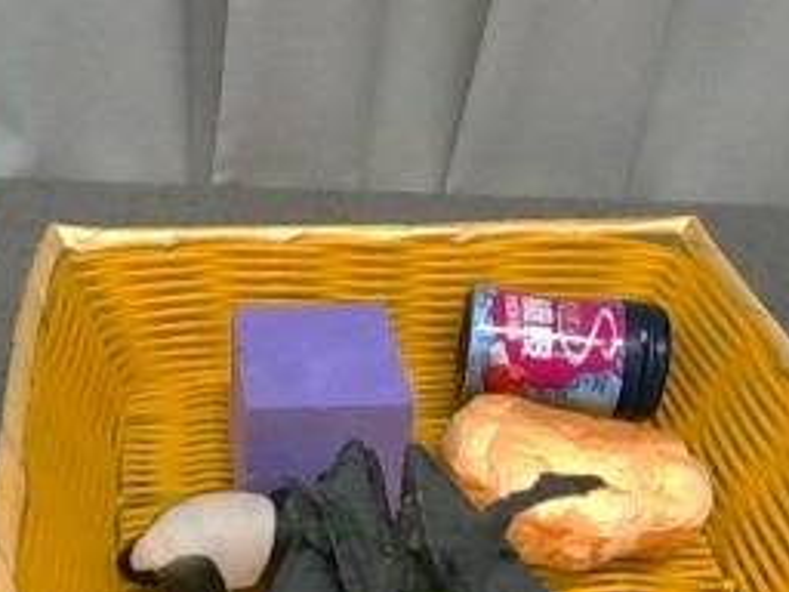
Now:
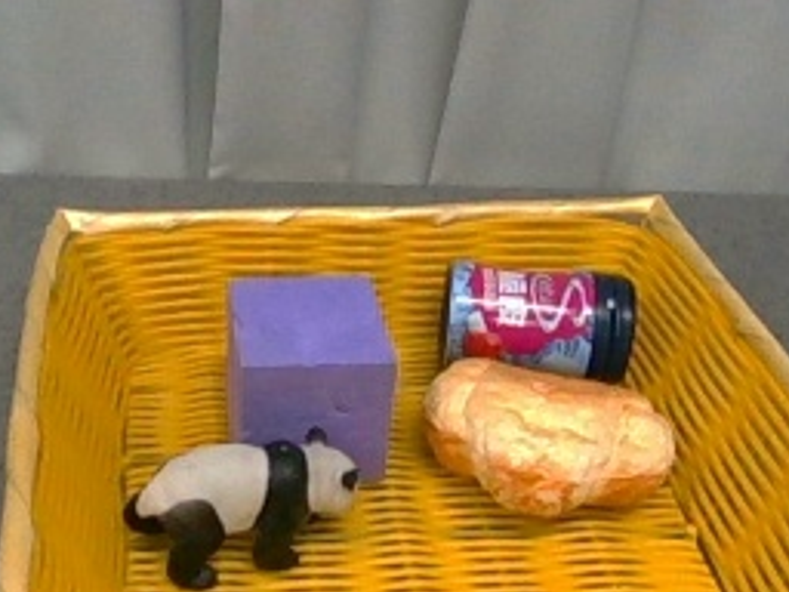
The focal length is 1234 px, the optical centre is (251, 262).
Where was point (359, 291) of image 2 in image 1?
[373, 323]
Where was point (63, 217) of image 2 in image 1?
[56, 233]
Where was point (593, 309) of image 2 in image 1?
[624, 341]
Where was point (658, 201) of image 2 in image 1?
[692, 222]
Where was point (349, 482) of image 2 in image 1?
hidden
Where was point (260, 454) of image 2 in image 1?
[266, 505]
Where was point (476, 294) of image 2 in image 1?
[498, 323]
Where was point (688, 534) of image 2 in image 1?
[726, 590]
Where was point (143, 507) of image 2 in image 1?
[138, 560]
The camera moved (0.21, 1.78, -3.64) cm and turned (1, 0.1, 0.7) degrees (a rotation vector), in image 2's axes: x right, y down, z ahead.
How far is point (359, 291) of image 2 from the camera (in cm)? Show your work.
Same point in image 1: (373, 323)
Lens distortion: small
With the camera's turn undone = (373, 323) rotated by (-1, -0.1, -0.7) degrees = (372, 343)
Shift in y = 343 − 291 = 52 px
Pixels from centre = 343 − 262 = 81 px
Depth = (focal length × move down − pixels from centre × move ahead) / shift = (1234 × 1.78 − 81 × (-3.64)) / 52 = (2196.52 − (-294.84)) / 52 = 2491.36 / 52 = 47.9 cm
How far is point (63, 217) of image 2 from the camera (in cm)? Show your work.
Same point in image 1: (56, 233)
Lens distortion: small
With the camera's turn undone = (56, 233) rotated by (-1, -0.1, -0.7) degrees = (54, 257)
Shift in y = 257 − 217 = 40 px
Pixels from centre = 257 − 262 = -5 px
Depth = (focal length × move down − pixels from centre × move ahead) / shift = (1234 × 1.78 − (-5) × (-3.64)) / 40 = (2196.52 − 18.2) / 40 = 2178.32 / 40 = 54.5 cm
